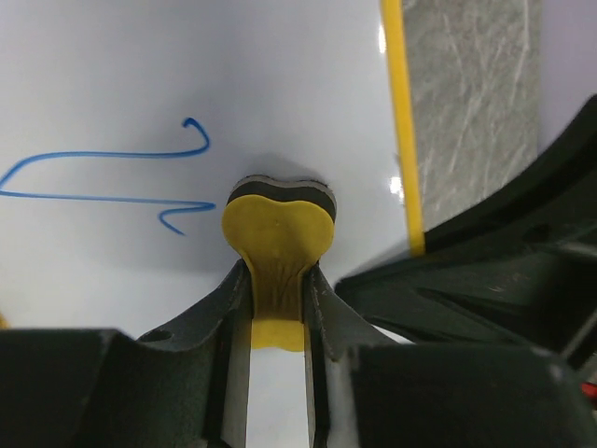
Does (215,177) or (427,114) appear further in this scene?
(427,114)

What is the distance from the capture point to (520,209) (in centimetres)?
12.9

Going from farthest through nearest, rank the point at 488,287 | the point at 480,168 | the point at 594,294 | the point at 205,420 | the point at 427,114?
the point at 480,168 > the point at 427,114 > the point at 488,287 > the point at 594,294 > the point at 205,420

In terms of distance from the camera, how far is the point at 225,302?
0.100 meters

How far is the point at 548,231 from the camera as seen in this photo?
0.364 ft

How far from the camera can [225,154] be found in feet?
0.440

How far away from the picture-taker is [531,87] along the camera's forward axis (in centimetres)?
45.0

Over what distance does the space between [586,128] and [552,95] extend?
0.459 meters

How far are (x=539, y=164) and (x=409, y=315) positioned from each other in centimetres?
7.5

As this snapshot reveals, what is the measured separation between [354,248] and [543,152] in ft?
0.258

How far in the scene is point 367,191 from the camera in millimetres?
136

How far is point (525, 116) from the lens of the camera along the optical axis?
0.465 m

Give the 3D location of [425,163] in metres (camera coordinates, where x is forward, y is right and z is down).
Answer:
(0.378, 0.134, -0.065)

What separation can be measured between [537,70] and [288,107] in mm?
468

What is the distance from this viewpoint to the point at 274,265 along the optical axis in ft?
0.414

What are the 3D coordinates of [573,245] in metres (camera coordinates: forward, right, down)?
(0.107, 0.082, 0.006)

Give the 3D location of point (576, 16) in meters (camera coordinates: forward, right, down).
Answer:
(0.432, 0.333, -0.250)

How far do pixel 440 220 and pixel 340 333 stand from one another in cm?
38.5

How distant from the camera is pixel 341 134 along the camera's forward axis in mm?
127

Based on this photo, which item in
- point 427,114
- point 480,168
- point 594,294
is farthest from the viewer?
point 480,168

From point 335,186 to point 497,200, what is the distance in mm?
63

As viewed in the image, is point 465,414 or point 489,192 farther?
point 489,192

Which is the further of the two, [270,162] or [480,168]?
[480,168]
